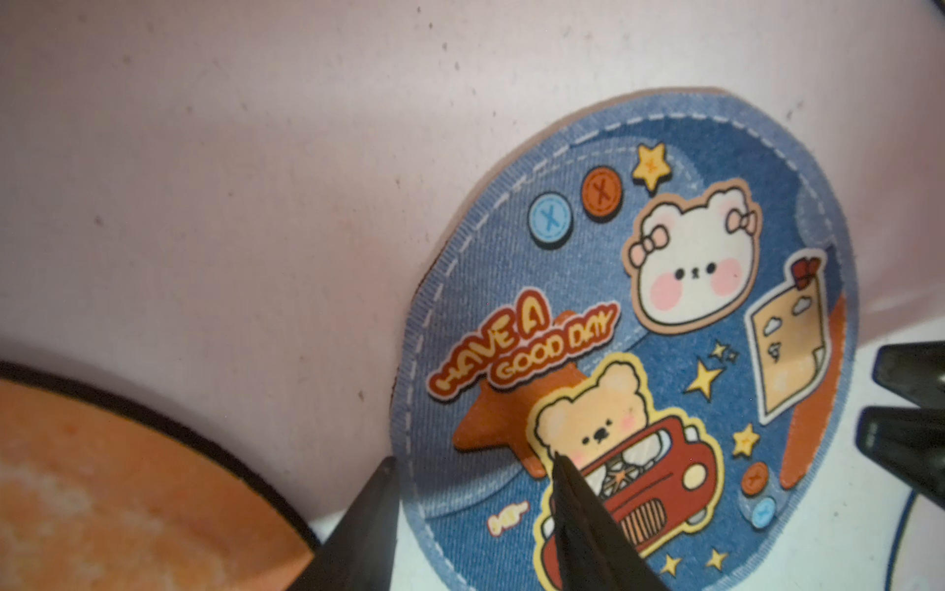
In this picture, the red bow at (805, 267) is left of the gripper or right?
right
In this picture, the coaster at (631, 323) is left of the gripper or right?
right
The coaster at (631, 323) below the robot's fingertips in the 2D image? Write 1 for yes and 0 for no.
0
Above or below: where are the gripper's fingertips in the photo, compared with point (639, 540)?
above
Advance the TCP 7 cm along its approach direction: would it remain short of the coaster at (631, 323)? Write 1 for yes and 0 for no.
0
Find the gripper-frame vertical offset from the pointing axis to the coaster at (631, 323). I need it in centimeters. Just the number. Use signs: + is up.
3.2
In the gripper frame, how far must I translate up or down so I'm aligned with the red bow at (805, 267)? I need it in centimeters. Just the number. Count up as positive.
4.1
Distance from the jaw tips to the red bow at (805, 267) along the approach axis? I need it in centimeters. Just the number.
4.9
